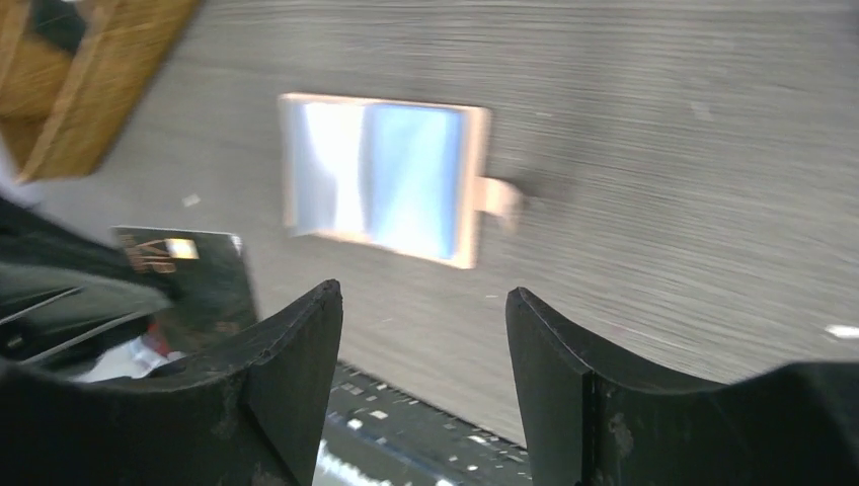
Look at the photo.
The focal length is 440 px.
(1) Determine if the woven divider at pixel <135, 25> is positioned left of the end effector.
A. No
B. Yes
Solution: B
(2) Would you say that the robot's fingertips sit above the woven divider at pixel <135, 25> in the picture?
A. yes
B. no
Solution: B
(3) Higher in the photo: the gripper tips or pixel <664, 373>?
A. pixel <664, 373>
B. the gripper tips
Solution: B
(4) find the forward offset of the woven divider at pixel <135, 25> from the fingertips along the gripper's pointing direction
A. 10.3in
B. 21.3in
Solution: A
